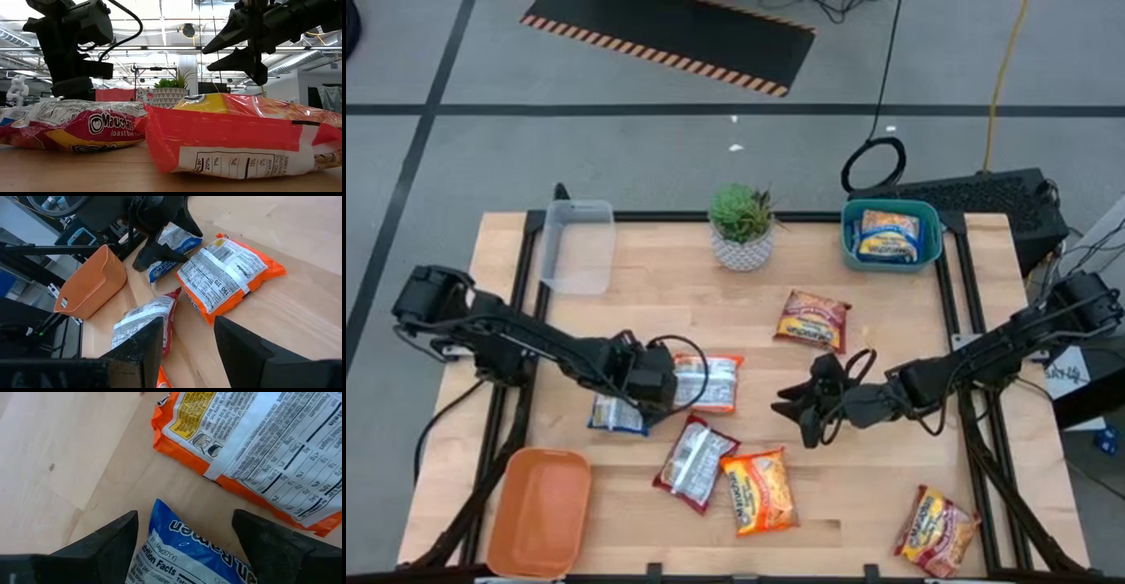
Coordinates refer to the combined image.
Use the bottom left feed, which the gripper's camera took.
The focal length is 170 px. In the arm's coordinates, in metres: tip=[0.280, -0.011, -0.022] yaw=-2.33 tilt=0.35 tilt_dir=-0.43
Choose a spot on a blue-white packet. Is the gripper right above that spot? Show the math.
Blue-white packet: at (182, 555)
Spot straight below the gripper: (188, 519)
Gap right in the image ≈ -0.002 m
Gap up in the image ≈ -0.010 m
Image right, in the arm's axes = (cos(yaw), sin(yaw)) = (cos(-2.33), sin(-2.33)) = (-0.688, -0.725)
Image up, in the arm's axes = (-sin(yaw), cos(yaw)) = (0.725, -0.688)
Move = gap right * image right + gap up * image up = -0.002 * (-0.688, -0.725) + (-0.010) * (0.725, -0.688) = (-0.006, 0.008) m
Target = tip + move = (0.280, -0.011) + (-0.006, 0.008) = (0.274, -0.003) m
Distance to move = sqrt((-0.006)^2 + 0.008^2) = 0.010 m
Lined up (within 0.02 m)? 0.010 < 0.02, so yes
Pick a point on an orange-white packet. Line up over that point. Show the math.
Orange-white packet: at (251, 440)
Spot straight below the gripper: (188, 519)
Gap right in the image ≈ 0.030 m
Gap up in the image ≈ 0.042 m
Image right, in the arm's axes = (cos(yaw), sin(yaw)) = (cos(-2.33), sin(-2.33)) = (-0.688, -0.725)
Image up, in the arm's axes = (-sin(yaw), cos(yaw)) = (0.725, -0.688)
Move = gap right * image right + gap up * image up = 0.030 * (-0.688, -0.725) + 0.042 * (0.725, -0.688) = (0.010, -0.051) m
Target = tip + move = (0.280, -0.011) + (0.010, -0.051) = (0.290, -0.062) m
Distance to move = sqrt(0.010^2 + (-0.051)^2) = 0.052 m
Lined up already (within 0.02 m)? 0.052 >= 0.02, so no
